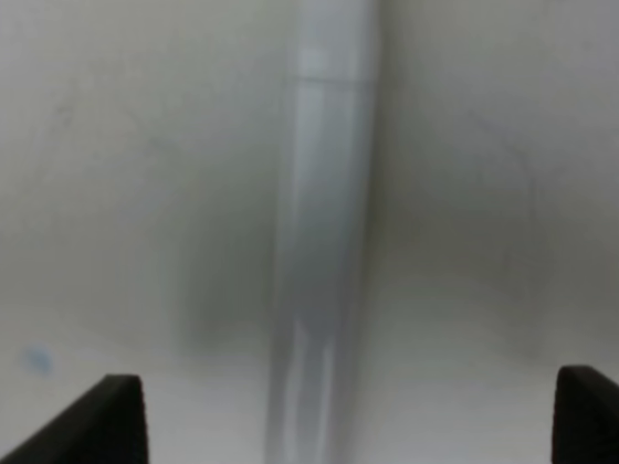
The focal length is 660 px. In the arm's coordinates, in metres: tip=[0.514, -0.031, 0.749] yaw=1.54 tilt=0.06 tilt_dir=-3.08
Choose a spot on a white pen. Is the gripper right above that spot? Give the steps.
White pen: pixel (321, 243)
Going straight down, the gripper lands at: (349, 348)
Error right in the image ≈ -0.006 m
Error up in the image ≈ 0.023 m
Image right, in the arm's axes = (cos(yaw), sin(yaw)) = (cos(1.54), sin(1.54)) = (0.031, 1.000)
Image up, in the arm's axes = (-sin(yaw), cos(yaw)) = (-1.000, 0.031)
Move = error right × image right + error up × image up = -0.006 × (0.031, 1.000) + 0.023 × (-1.000, 0.031) = (-0.023, -0.005) m
Goal = tip + move = (0.514, -0.031) + (-0.023, -0.005) = (0.491, -0.036) m
Distance to move = √((-0.023)² + (-0.005)²) = 0.024 m
Lined up (within 0.02 m)? 0.024 ≥ 0.02, so no
